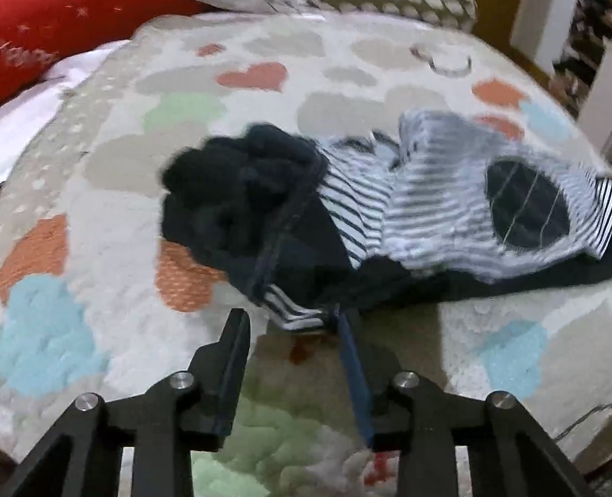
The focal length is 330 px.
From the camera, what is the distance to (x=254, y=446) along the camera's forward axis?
0.465 feet

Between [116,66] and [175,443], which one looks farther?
[116,66]

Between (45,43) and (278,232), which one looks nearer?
(278,232)

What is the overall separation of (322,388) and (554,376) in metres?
0.158

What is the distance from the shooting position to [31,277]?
0.561 feet

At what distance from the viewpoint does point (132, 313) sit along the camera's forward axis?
173mm

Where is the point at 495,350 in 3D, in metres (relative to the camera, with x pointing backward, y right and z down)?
(-0.169, 0.117, 0.064)

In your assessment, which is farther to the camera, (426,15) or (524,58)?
(524,58)

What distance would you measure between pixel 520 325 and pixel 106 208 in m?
0.315

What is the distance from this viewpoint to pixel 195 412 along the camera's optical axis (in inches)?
2.73

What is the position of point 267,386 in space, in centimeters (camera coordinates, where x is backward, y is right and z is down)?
(-15.7, -1.9, 7.2)

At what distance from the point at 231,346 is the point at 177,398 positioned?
0.027 m

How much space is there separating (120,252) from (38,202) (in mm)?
131

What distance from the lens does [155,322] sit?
0.564ft

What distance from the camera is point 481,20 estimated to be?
2068 millimetres

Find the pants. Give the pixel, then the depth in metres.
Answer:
(404, 206), 0.179 metres

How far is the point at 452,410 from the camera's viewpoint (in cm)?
6.9

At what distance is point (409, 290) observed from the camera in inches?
6.76
